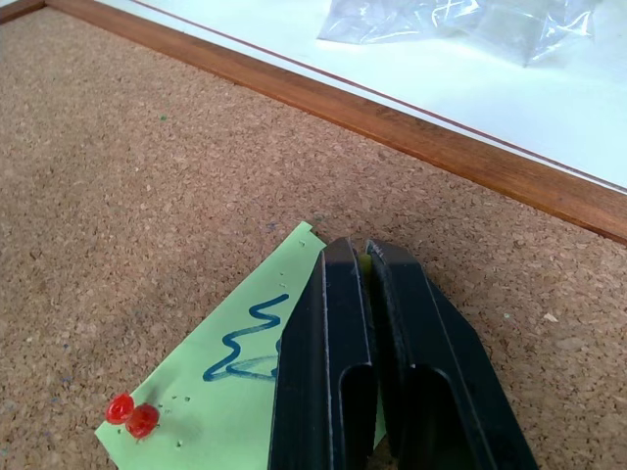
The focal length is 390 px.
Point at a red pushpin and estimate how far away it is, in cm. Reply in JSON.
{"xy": [142, 418], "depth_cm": 9.0}
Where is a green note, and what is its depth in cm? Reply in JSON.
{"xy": [212, 389], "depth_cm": 9.6}
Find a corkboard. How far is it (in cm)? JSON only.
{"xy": [155, 178], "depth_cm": 14.2}
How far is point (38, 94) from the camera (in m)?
0.182
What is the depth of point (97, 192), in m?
0.139
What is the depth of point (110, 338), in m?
0.106
